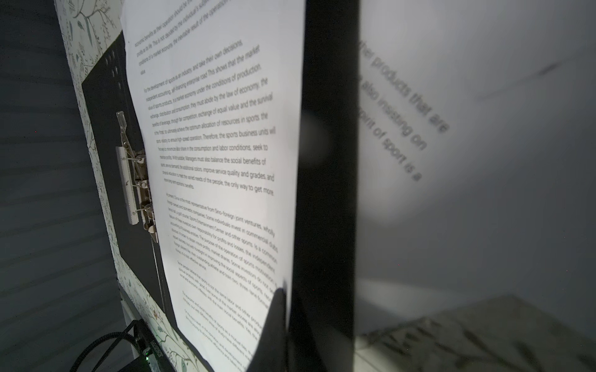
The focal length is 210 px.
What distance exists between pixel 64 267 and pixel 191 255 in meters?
0.548

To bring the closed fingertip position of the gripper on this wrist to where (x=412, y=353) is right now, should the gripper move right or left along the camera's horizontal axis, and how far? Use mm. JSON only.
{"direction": "right", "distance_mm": 45}

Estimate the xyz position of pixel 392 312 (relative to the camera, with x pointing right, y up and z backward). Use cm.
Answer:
(3.8, -4.5, -7.6)

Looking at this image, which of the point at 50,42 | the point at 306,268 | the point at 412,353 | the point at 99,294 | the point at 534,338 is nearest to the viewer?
the point at 534,338

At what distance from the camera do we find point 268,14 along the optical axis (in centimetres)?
8.0

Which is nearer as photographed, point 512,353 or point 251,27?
point 512,353

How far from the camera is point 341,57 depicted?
0.228 feet

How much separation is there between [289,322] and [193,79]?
0.417 feet

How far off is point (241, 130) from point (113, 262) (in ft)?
2.160

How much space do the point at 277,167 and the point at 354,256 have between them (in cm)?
4.7

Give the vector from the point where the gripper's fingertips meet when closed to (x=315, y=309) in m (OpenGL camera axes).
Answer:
(0.014, -0.007, -0.005)

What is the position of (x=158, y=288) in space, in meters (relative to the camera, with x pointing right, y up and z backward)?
(-0.166, -0.131, -0.272)

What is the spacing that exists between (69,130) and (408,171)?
2.216ft

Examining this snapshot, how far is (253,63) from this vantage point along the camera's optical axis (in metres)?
0.089

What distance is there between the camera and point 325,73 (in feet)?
0.241

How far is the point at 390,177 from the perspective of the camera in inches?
2.66

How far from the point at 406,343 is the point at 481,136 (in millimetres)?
69

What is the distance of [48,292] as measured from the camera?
0.466m

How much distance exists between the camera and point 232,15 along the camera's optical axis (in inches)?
3.61

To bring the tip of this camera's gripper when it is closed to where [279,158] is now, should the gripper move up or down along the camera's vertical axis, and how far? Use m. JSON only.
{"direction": "up", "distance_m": 0.060}

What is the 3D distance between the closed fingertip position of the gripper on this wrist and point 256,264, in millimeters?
30

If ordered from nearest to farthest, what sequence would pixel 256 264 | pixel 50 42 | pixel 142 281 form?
pixel 256 264
pixel 142 281
pixel 50 42

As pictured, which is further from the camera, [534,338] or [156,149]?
[156,149]

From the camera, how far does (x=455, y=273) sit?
0.061 m

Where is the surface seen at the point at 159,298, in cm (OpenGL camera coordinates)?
(-17.0, -14.6, -27.8)

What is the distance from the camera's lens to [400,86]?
6.1cm

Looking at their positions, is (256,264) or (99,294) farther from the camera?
(99,294)
